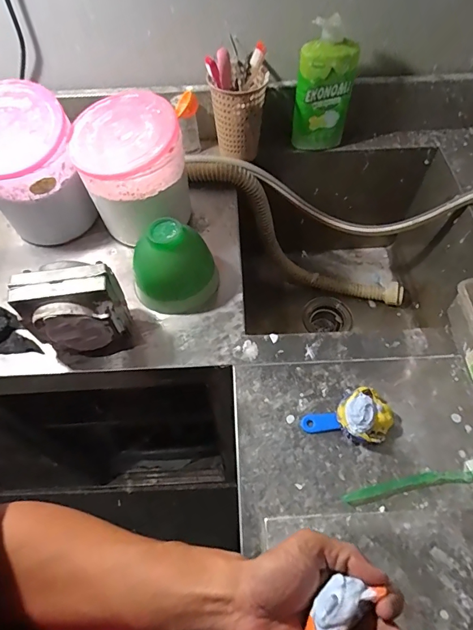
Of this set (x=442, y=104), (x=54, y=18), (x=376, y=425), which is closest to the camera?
(x=376, y=425)

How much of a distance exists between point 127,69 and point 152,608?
96.3 cm

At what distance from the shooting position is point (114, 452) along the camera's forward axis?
1.126 meters

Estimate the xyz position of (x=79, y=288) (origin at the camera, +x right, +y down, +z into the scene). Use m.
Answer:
(-0.184, -0.031, 0.478)

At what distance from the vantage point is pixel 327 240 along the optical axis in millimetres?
1000

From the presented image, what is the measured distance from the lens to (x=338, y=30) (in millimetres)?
609

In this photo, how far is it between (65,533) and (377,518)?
31.2cm

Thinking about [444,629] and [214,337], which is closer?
[444,629]

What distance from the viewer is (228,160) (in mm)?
722

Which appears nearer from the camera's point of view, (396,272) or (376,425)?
(376,425)

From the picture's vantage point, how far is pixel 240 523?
45.5cm

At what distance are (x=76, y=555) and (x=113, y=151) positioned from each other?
45.8 cm

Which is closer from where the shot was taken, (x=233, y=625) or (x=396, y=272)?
(x=233, y=625)

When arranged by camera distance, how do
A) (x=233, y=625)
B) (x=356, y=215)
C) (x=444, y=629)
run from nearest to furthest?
(x=233, y=625), (x=444, y=629), (x=356, y=215)

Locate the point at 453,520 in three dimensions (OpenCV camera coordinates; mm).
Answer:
(231, 219, 433)

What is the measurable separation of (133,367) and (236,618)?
13.03 inches

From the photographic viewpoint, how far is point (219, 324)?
1.923 feet

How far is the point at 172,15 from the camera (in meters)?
0.772

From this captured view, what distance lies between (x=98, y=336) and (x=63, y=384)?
11.1 centimetres

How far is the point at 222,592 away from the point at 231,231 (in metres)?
0.499

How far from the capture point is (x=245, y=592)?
0.301 m

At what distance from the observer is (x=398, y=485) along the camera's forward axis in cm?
46.8

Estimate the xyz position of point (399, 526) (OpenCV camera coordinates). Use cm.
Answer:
(17.2, 22.4, 43.0)
